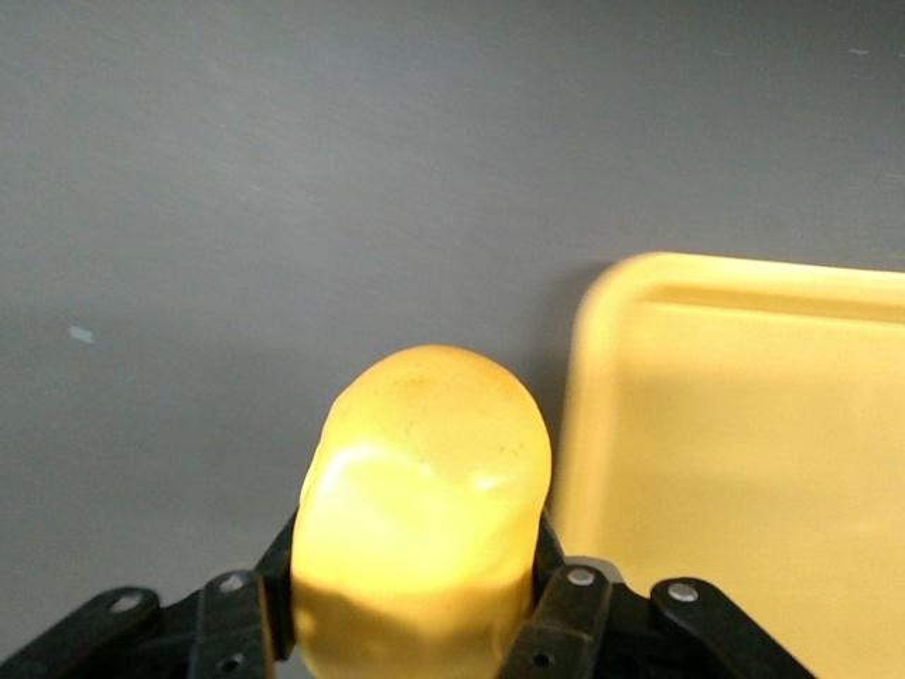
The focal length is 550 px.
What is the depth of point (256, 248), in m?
0.270
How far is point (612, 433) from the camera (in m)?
0.271
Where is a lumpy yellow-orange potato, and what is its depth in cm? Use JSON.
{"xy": [422, 515], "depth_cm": 11.5}
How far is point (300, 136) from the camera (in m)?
0.262
